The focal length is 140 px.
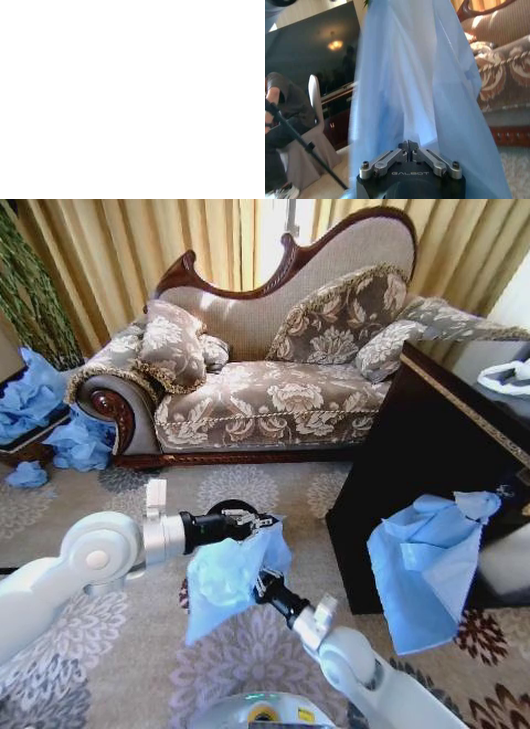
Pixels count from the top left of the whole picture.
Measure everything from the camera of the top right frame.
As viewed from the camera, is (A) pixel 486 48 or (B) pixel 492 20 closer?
(A) pixel 486 48

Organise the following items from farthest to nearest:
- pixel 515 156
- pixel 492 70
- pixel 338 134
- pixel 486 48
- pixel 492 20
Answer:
pixel 338 134 > pixel 492 20 > pixel 486 48 > pixel 515 156 > pixel 492 70

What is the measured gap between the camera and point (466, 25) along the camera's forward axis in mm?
1483

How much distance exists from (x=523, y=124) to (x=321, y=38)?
8.849ft

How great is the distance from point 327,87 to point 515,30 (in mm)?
2579

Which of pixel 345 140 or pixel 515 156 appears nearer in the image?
pixel 515 156

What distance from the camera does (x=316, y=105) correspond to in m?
1.47

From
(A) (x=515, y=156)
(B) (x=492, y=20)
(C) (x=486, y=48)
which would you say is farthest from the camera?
(B) (x=492, y=20)

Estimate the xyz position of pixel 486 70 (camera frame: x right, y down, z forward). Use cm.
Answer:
(43.3, -11.7, 66.5)

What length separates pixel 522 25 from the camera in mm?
1136

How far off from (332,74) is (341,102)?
431mm

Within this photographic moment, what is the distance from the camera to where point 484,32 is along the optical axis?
133.9cm

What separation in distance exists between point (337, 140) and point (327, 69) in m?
0.95

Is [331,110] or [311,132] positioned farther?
[331,110]

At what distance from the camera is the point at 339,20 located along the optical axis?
7.906 feet

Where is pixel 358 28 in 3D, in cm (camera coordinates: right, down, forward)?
(-76.8, -102.6, 251.1)

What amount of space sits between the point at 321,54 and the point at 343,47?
0.37m

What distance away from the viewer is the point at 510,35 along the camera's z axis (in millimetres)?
1189

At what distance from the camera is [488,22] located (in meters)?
1.34

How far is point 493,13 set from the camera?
132.5 cm

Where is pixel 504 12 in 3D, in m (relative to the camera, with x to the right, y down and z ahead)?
(0.988, -0.627, 1.254)

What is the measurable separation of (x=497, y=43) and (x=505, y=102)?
86.2 centimetres

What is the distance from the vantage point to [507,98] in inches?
24.25
